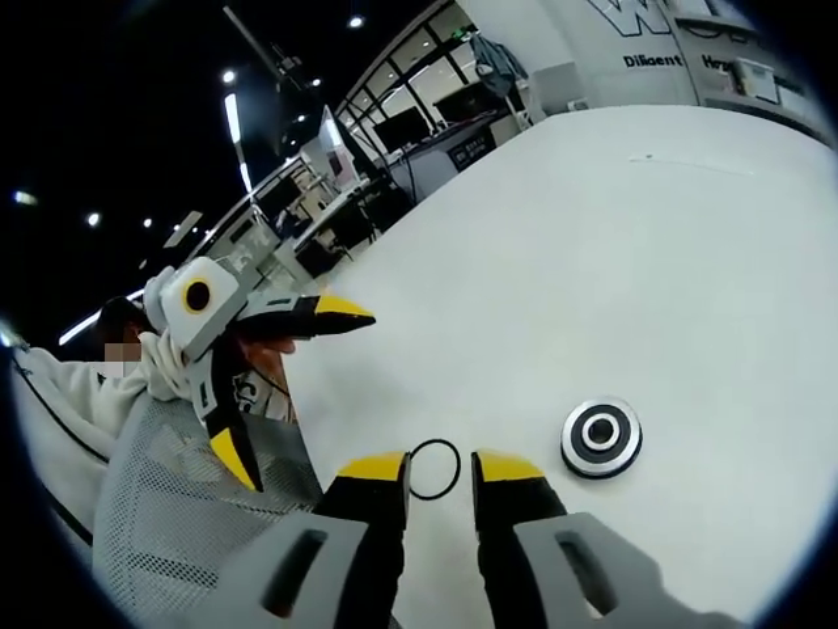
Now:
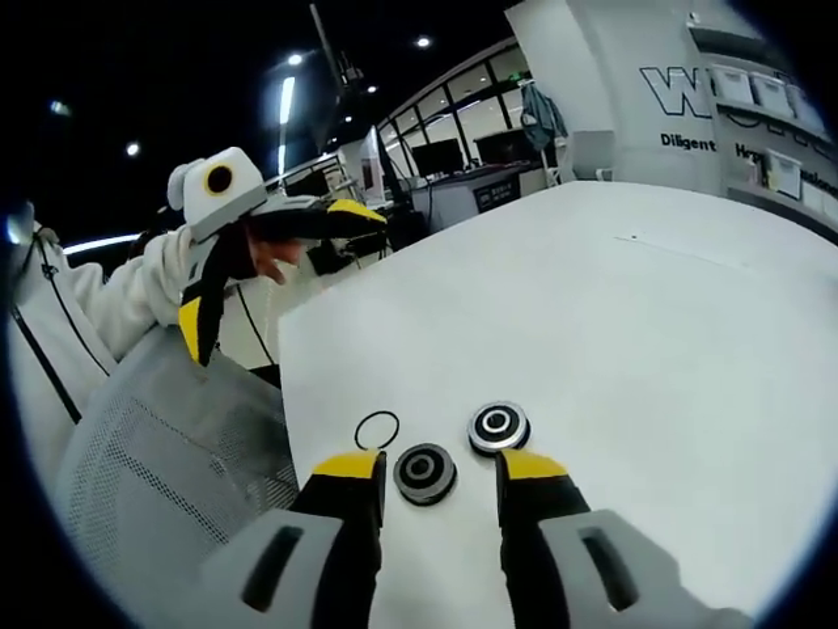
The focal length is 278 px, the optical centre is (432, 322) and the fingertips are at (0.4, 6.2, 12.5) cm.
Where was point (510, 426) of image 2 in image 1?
[618, 432]
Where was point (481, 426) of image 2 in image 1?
[578, 440]
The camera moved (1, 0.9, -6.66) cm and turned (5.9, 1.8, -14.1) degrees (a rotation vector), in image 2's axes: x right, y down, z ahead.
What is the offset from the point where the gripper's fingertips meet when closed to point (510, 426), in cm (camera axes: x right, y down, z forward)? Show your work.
Same point in image 1: (618, 432)
Lens distortion: too large to triangulate
Depth by eye ≈ 17.5 cm
Right of the camera ≈ 5.3 cm
Down from the camera ≈ 7.1 cm
From the fingertips = (right, down, depth) - fingertips = (5.3, 7.1, 17.5) - (0.4, 6.2, 12.5) = (4.9, 0.9, 5.0) cm
Would closing now pinch that exact spot? no
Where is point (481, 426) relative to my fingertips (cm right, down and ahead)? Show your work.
Same point in image 1: (578, 440)
Lens distortion: too large to triangulate
Depth by eye ≈ 18.3 cm
Right of the camera ≈ 3.4 cm
Down from the camera ≈ 7.3 cm
From the fingertips = (right, down, depth) - fingertips = (3.4, 7.3, 18.3) - (0.4, 6.2, 12.5) = (3.0, 1.1, 5.8) cm
Would closing now pinch that exact spot? no
